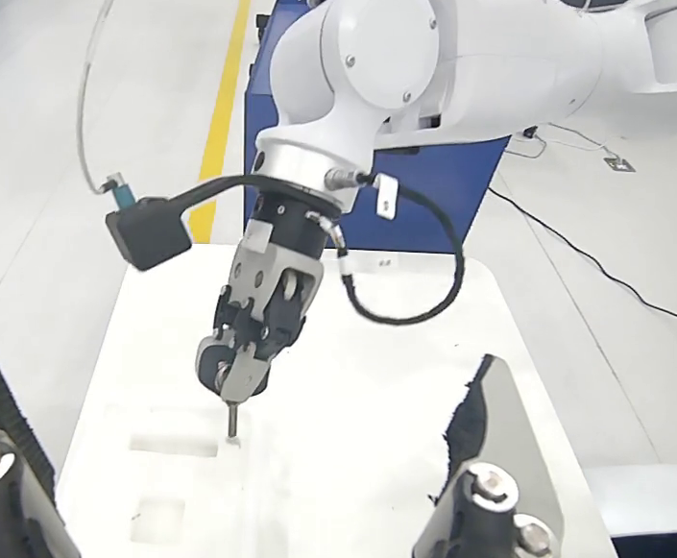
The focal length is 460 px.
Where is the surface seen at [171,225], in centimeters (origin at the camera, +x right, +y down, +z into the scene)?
(-9.0, -3.0, 24.4)

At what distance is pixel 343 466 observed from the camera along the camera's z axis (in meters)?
0.52

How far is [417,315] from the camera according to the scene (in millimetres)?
688

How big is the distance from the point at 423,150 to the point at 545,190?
5.685 feet

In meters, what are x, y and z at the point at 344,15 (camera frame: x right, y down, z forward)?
(0.002, -0.147, 0.278)

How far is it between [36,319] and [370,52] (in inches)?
56.14

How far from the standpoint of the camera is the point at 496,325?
73.0cm

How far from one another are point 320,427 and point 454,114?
1.206ft

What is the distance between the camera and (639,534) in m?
0.78

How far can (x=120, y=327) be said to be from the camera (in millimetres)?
606

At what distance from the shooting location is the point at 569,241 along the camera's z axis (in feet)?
6.66

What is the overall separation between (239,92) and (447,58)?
8.587 feet

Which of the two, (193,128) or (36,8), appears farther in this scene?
(36,8)

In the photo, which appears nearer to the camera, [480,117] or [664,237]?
[480,117]

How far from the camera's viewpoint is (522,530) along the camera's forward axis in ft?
0.27

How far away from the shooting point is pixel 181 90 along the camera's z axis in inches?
103.73

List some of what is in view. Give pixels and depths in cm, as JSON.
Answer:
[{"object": "blue cabinet", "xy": [476, 190], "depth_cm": 83.3}]

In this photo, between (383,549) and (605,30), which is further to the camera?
(383,549)
